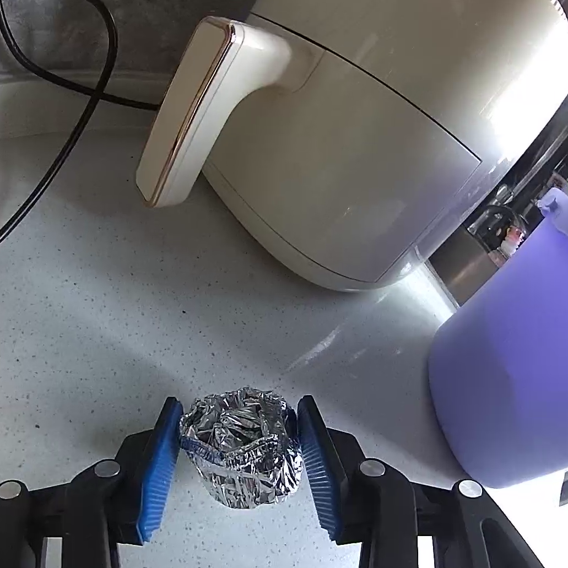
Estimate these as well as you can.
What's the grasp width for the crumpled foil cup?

approximately 3.7 cm

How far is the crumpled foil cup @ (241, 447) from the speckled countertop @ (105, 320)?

approximately 9.2 cm

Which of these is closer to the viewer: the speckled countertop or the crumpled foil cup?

the crumpled foil cup

